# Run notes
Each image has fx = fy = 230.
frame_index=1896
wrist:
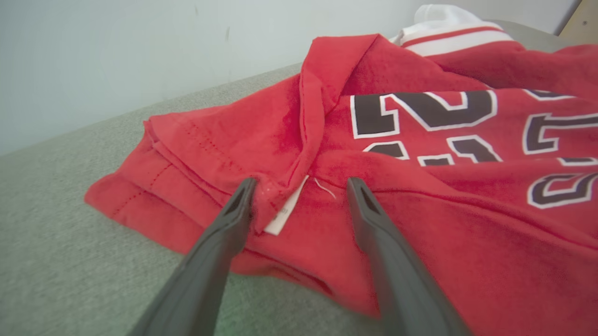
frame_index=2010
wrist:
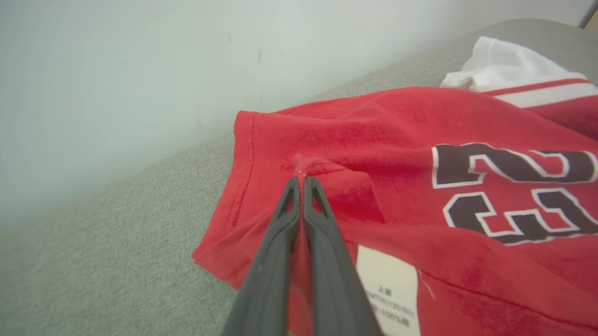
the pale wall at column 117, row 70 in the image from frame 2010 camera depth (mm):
270
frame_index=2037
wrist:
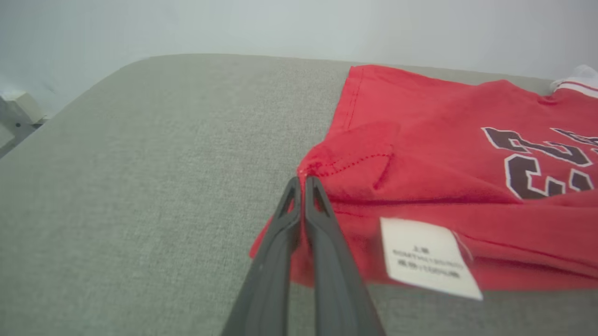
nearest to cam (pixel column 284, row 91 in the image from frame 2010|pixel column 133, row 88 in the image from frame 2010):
pixel column 133, row 88 in the image from frame 2010
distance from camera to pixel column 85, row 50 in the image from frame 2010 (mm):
243
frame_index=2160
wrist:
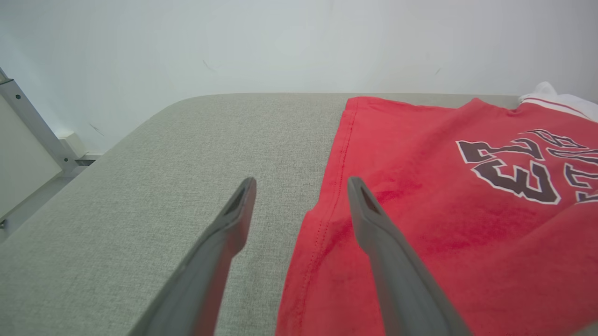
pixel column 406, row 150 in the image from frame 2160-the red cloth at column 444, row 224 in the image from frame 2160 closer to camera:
red cloth at column 444, row 224 in the image from frame 2160
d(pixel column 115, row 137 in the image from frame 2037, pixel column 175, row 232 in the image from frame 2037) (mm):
132
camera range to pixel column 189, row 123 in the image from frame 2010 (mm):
360
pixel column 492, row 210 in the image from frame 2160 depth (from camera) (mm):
179
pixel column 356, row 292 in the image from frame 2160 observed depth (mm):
145
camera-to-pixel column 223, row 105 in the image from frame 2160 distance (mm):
394
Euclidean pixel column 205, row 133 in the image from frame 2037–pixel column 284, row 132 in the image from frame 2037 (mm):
73
